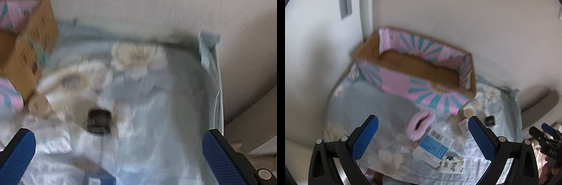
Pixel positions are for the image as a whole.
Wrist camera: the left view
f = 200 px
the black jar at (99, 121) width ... 1.3 inches
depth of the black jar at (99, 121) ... 10.3 inches
